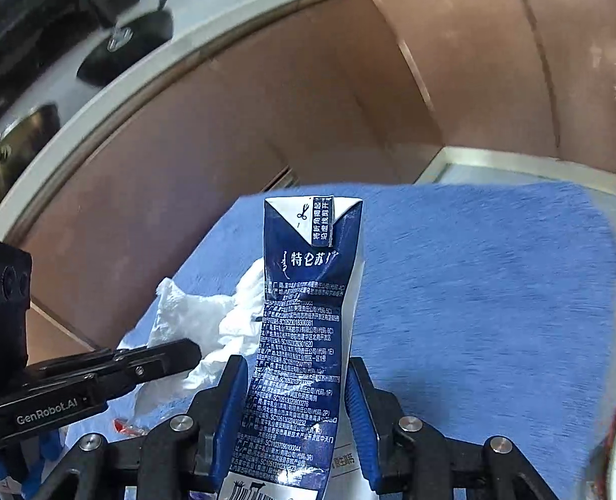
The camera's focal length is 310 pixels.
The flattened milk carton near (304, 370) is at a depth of 9.0 cm.
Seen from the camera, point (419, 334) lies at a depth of 20.9 cm.
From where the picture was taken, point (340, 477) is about 8.4 cm away.
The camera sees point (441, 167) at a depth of 106.4 cm.
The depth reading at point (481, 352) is 17.3 cm.
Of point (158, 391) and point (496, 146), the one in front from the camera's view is point (158, 391).
